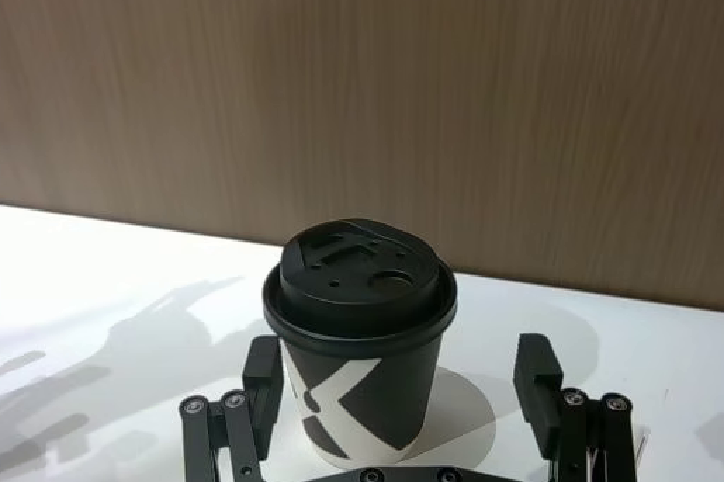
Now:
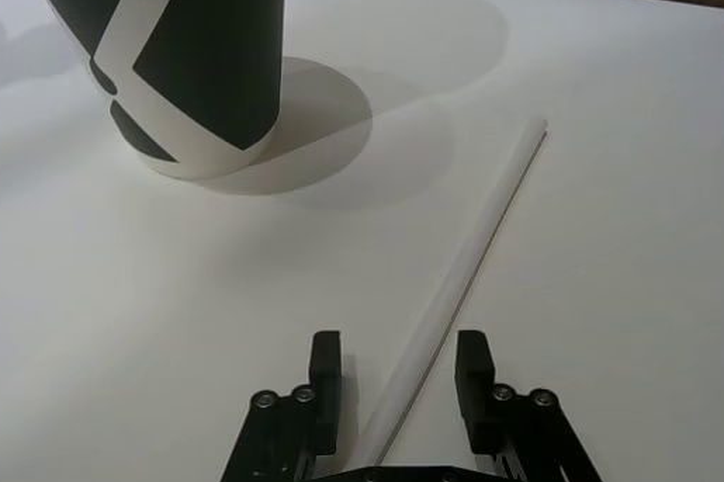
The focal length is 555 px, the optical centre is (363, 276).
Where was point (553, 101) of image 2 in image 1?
[646, 407]
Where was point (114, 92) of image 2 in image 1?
[317, 411]
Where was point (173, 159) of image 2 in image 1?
[346, 456]
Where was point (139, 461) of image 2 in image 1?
out of view
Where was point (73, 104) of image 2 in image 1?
hidden
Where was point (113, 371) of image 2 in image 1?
out of view
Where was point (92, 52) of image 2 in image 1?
[310, 388]
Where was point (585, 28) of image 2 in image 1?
[665, 339]
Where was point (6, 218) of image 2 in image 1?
out of view
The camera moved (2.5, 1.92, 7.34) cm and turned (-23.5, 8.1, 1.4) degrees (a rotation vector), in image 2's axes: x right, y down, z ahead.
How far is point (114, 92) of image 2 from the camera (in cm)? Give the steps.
Match in image 1: (317, 411)
Lens distortion: small
Without the rotation = (317, 411) rotated by (23.5, -8.1, -1.4) degrees = (237, 182)
Disparity in x = 237 − 114 = 123 px
Pixels from centre = 237 − 363 = -126 px
Depth = (focal length × move right − pixels from centre × move ahead) / disparity = (555 × 2.5 − (-126) × 7.34) / 123 = (1387.5 − (-924.84)) / 123 = 2312.34 / 123 = 18.8 cm
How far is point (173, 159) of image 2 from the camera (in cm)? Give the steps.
Match in image 1: (346, 456)
Lens distortion: small
Without the rotation = (346, 456) rotated by (23.5, -8.1, -1.4) degrees = (270, 224)
Disparity in x = 270 − 173 = 97 px
Pixels from centre = 270 − 363 = -93 px
Depth = (focal length × move right − pixels from centre × move ahead) / disparity = (555 × 2.5 − (-93) × 7.34) / 97 = (1387.5 − (-682.62)) / 97 = 2070.12 / 97 = 21.3 cm
